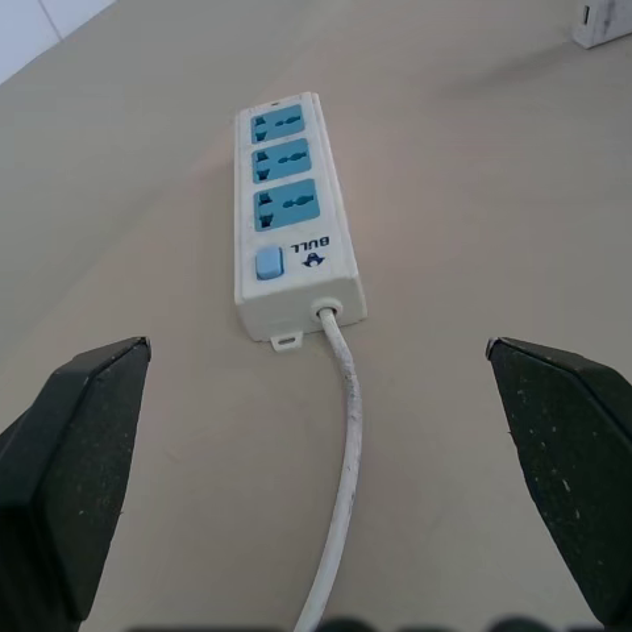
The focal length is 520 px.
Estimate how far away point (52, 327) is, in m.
0.308
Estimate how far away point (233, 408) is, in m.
0.237
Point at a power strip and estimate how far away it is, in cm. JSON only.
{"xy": [295, 256], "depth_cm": 23.0}
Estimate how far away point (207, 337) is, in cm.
26.8
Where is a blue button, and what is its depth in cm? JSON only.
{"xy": [269, 257], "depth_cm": 23.1}
